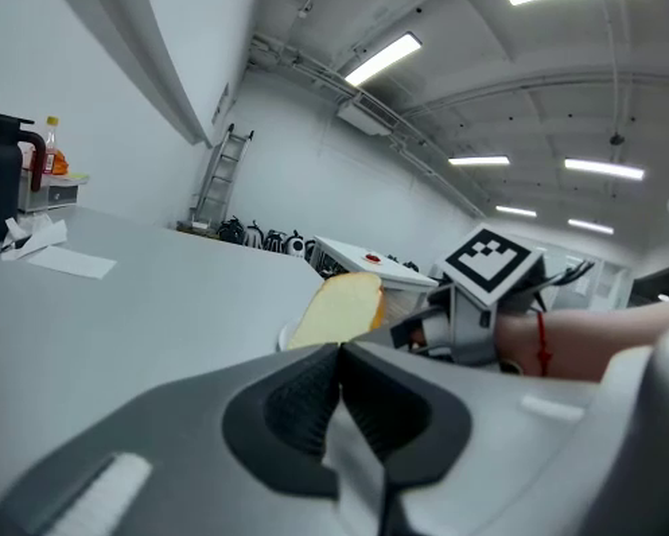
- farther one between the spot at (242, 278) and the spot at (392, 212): spot at (392, 212)
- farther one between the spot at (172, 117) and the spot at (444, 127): spot at (444, 127)
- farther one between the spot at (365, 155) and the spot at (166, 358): spot at (365, 155)
